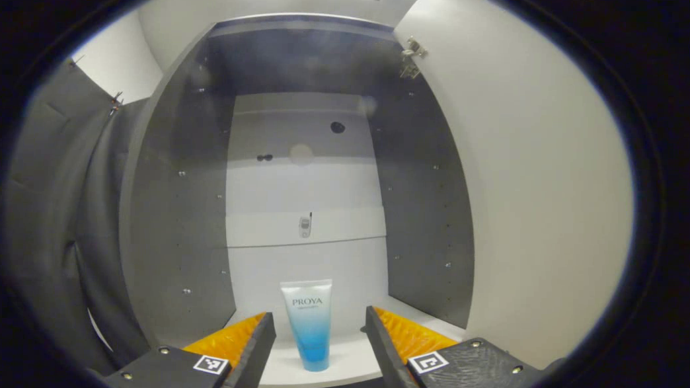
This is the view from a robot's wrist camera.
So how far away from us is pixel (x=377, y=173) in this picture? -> 547 mm
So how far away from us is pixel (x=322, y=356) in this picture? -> 176 mm
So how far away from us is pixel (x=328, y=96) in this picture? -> 593 mm
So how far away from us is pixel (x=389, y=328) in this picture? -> 105 mm
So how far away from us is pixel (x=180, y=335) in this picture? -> 130 mm
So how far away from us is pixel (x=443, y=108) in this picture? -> 274 mm
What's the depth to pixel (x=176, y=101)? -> 187 mm
